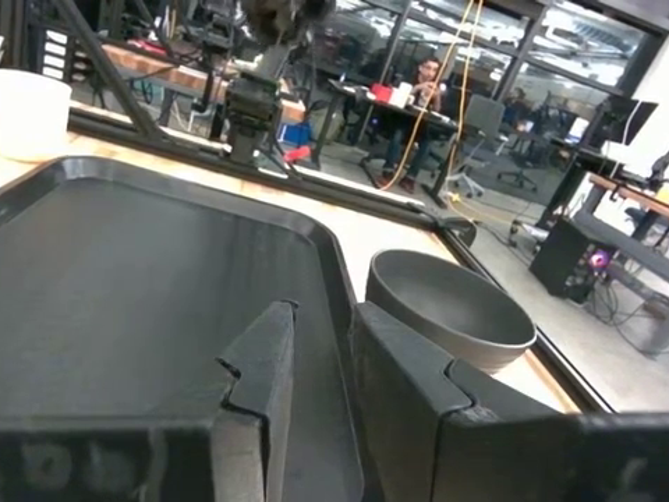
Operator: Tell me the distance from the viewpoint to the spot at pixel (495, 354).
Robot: 36.2 cm
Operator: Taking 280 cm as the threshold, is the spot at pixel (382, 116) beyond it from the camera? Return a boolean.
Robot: true
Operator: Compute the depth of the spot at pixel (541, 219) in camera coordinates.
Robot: 425.3 cm
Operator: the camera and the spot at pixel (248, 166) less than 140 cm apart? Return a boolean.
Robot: true
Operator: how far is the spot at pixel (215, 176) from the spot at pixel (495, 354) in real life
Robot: 49.2 cm
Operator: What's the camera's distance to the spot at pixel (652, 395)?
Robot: 250.0 cm
